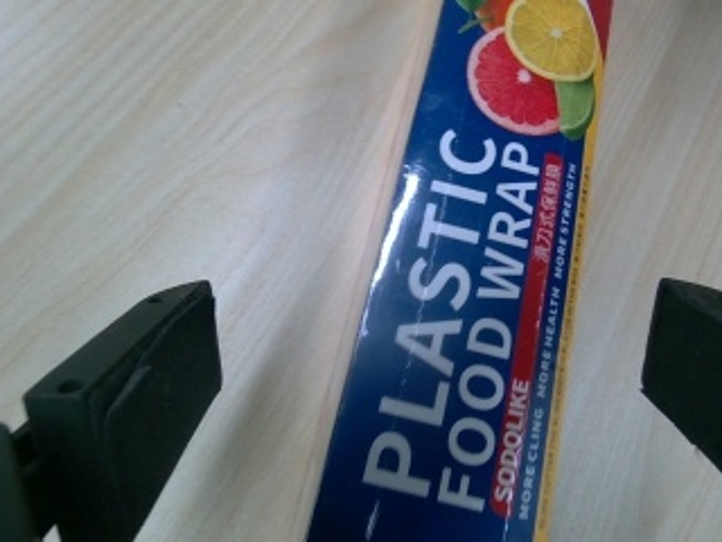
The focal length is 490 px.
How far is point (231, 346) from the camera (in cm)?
14.8
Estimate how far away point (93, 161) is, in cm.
15.4
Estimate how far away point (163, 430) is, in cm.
7.5
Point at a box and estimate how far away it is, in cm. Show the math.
Position in the image: (470, 339)
Endpoints: (380, 261), (575, 284)
Apparent span = sqrt((575 - 380)^2 + (284 - 261)^2) = 196 px
Physical span ≈ 4.6 cm
Depth = focal length * physical span / apparent span = 490 * 4.6 / 196 = 11.5 cm
